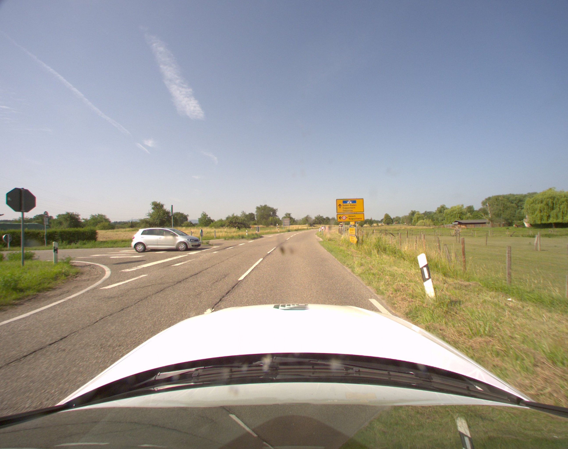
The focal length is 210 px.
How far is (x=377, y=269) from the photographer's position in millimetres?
7236

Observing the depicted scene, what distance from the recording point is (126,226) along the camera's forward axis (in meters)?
67.9

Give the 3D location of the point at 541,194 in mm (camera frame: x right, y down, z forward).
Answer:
(82480, -9348, 69068)

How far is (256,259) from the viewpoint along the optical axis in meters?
10.0

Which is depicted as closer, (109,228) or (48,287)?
(48,287)

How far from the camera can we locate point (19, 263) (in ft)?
27.5

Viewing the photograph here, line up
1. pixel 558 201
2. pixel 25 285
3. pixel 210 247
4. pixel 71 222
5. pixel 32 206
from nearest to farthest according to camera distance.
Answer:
pixel 25 285
pixel 32 206
pixel 210 247
pixel 558 201
pixel 71 222

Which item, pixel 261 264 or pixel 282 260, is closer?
pixel 261 264

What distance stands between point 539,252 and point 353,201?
16.0 metres

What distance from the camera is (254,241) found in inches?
896

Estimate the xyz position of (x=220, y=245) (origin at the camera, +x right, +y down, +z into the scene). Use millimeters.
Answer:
(-5832, 1896, 18315)

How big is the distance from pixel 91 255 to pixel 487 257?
26088mm

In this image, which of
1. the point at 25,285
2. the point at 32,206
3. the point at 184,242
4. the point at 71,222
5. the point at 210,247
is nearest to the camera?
the point at 25,285

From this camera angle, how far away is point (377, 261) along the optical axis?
9.11 metres

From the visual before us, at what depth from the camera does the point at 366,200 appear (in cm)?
1802

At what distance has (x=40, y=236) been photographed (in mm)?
21291

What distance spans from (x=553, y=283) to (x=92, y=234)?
34.7 meters

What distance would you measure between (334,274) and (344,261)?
2204 millimetres

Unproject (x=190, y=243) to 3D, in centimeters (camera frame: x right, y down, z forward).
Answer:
(-636, 134, 1392)

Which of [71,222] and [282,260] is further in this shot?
[71,222]

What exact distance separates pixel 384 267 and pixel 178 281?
698cm

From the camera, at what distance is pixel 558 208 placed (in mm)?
64403

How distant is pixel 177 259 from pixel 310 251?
7.36 m
